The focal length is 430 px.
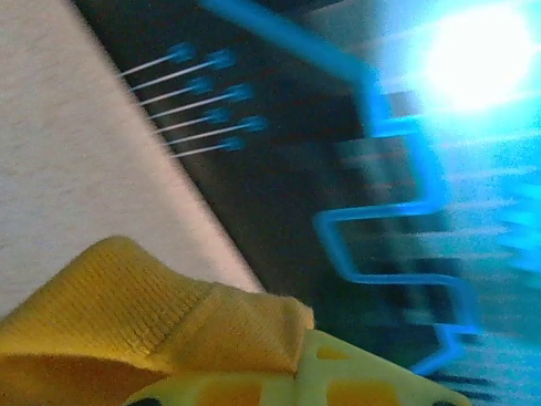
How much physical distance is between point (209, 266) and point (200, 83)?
237mm

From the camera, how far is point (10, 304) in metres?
0.357

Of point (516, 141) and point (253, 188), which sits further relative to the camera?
point (253, 188)

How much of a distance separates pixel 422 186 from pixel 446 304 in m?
0.195

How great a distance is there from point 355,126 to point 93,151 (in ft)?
0.850

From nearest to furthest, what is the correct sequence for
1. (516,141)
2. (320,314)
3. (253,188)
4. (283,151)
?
(516,141) < (283,151) < (253,188) < (320,314)

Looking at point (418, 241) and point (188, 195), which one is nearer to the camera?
point (418, 241)

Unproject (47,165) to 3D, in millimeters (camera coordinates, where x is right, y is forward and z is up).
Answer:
(-200, 392, 34)

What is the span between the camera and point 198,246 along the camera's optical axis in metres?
0.548

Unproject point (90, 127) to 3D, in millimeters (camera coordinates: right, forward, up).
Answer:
(-178, 431, 74)

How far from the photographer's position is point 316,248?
0.551 metres

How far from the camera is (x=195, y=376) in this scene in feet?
0.240

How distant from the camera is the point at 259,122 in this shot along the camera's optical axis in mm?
449

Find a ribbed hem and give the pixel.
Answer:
[102, 308]

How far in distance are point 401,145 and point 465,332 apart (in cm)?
30.6

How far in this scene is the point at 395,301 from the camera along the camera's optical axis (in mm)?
569

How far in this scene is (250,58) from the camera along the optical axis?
40.2 centimetres

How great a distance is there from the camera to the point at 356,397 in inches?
2.78
